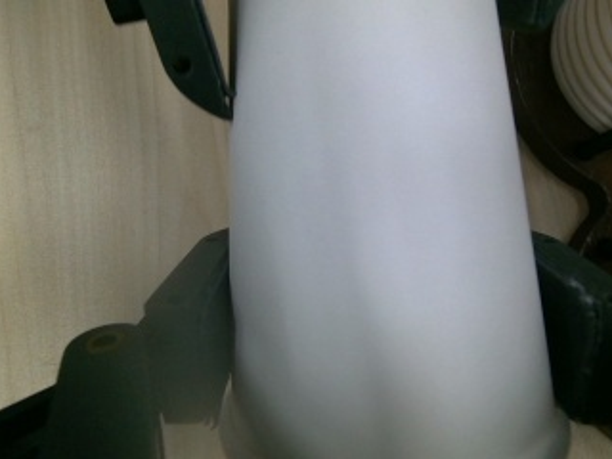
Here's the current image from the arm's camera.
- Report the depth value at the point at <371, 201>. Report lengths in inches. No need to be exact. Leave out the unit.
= 2
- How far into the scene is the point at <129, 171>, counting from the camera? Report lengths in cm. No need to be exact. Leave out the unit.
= 16
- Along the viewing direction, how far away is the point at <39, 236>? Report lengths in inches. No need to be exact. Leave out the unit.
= 6
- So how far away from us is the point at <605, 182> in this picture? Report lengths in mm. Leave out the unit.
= 146
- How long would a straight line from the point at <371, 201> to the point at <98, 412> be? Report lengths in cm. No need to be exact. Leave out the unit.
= 4
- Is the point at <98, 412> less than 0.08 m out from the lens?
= yes
